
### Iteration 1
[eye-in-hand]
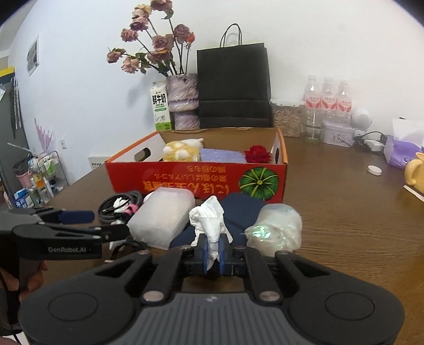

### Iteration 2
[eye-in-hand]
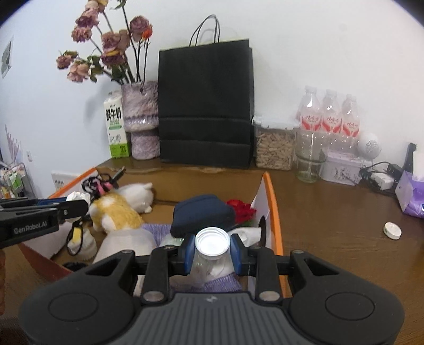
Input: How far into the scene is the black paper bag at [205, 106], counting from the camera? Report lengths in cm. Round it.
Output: 46
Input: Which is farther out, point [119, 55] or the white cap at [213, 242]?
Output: point [119, 55]
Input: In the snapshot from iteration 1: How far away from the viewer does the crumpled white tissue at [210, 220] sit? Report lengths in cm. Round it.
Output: 14
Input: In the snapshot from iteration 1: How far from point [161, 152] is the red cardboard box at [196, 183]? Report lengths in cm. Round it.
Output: 25
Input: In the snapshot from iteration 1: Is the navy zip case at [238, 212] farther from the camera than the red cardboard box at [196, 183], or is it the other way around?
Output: red cardboard box
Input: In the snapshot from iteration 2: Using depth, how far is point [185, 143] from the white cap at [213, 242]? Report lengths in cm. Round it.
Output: 41
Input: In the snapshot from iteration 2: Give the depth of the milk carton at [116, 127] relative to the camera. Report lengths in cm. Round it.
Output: 57
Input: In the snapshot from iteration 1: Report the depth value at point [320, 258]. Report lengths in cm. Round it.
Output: 20
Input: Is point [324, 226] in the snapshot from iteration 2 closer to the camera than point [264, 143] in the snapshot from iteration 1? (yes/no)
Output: yes
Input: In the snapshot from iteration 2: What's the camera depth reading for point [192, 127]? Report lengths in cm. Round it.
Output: 49
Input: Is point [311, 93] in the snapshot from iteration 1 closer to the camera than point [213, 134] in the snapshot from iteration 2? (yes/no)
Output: no
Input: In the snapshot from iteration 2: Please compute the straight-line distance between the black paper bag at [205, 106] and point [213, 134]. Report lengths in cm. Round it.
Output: 8
